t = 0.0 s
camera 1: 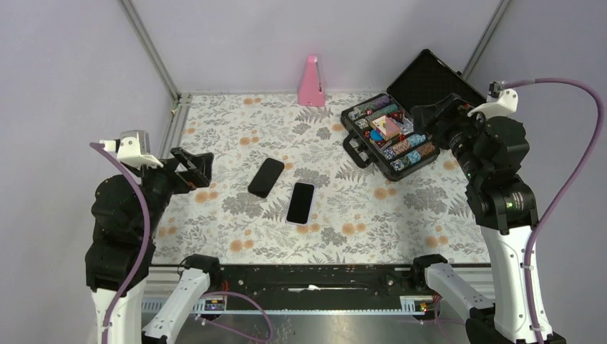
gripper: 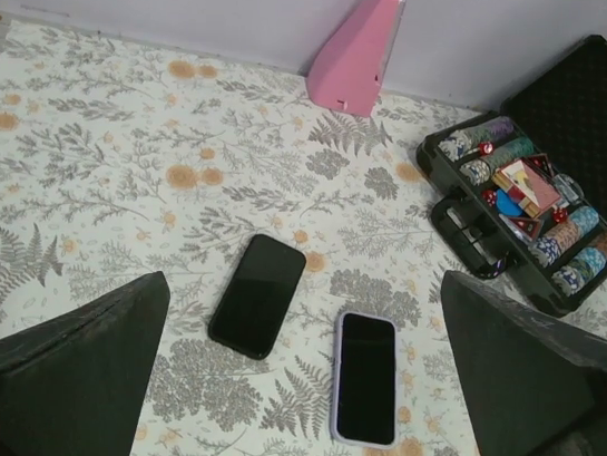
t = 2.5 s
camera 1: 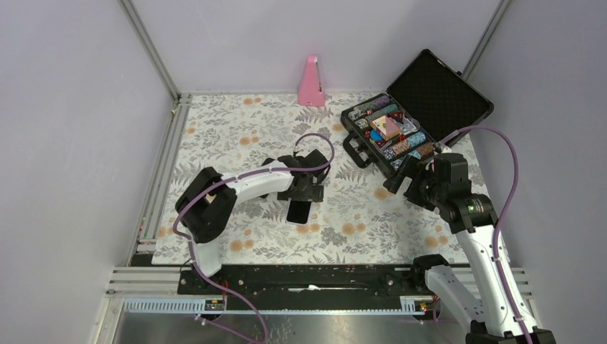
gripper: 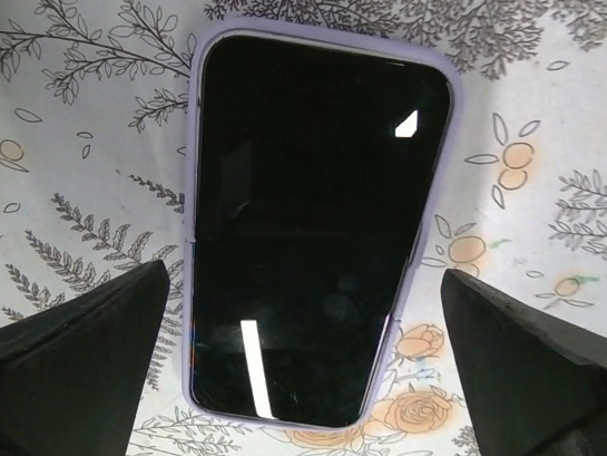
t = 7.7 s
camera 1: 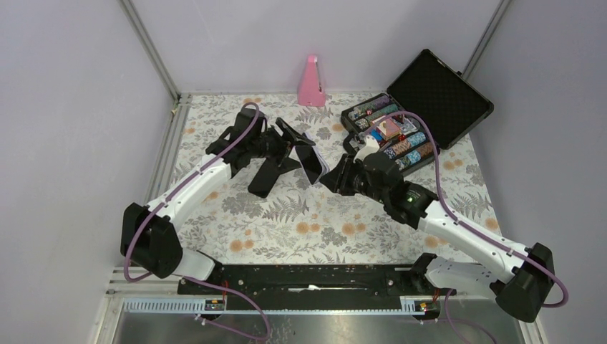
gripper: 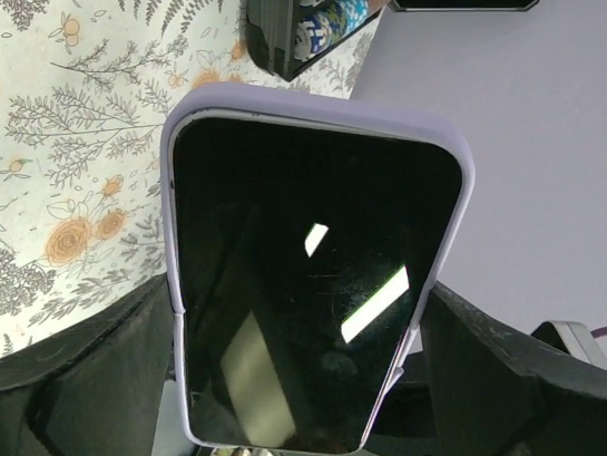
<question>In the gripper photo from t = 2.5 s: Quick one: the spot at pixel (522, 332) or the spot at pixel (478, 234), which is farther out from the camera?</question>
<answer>spot at pixel (478, 234)</answer>
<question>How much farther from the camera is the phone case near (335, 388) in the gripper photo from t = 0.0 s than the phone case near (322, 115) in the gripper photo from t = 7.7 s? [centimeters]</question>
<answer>43.5</answer>
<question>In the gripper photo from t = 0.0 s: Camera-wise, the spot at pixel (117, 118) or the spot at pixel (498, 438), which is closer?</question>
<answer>spot at pixel (498, 438)</answer>
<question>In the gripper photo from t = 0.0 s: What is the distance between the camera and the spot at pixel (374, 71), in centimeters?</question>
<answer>73.7</answer>
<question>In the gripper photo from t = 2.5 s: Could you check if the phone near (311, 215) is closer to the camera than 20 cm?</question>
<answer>yes</answer>
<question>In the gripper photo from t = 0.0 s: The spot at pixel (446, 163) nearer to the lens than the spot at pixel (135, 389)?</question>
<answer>no</answer>
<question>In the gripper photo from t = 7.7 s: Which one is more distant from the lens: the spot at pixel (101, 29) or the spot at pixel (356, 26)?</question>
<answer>spot at pixel (356, 26)</answer>
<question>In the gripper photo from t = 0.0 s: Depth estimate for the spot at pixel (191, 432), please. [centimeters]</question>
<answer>47.5</answer>
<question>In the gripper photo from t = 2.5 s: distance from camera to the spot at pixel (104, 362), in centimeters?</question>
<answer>10.9</answer>
